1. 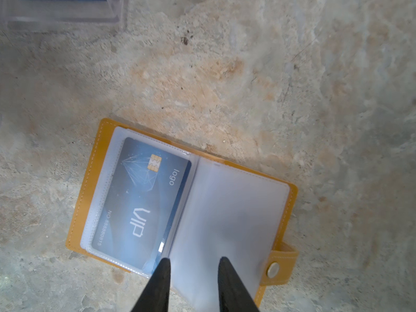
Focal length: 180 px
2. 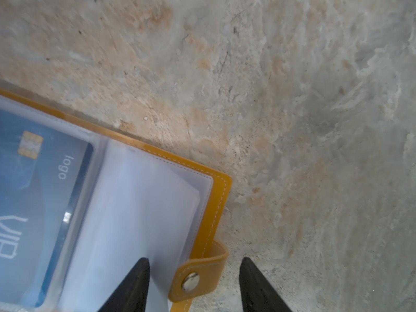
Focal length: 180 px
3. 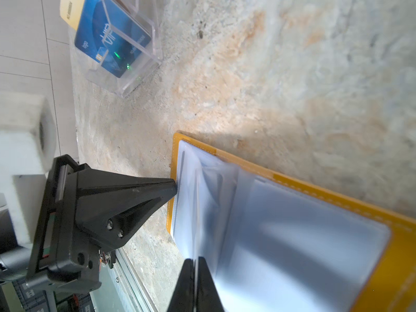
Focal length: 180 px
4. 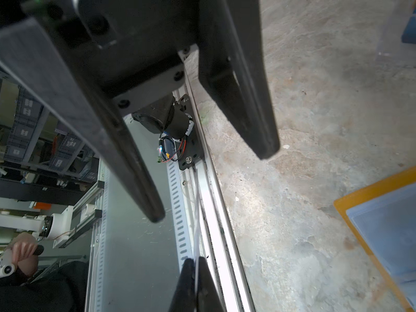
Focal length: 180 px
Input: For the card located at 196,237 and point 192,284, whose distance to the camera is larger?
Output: card located at 196,237
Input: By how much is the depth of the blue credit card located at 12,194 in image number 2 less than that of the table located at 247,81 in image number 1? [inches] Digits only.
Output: 2.8
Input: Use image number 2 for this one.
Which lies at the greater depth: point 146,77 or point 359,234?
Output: point 359,234
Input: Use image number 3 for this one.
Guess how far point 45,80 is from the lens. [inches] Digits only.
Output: 19.1
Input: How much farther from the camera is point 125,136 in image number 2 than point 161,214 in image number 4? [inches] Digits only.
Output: 1.1
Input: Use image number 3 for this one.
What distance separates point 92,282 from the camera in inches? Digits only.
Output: 4.8
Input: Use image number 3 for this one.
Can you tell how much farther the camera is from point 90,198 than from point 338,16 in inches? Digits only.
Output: 1.5
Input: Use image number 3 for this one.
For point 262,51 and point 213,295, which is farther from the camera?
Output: point 262,51
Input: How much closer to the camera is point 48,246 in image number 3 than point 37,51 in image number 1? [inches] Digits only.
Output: 1.7
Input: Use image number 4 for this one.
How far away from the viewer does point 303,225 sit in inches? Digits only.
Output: 9.4
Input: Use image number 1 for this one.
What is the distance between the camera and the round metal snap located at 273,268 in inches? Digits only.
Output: 4.3
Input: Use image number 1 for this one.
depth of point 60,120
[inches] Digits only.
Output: 5.5
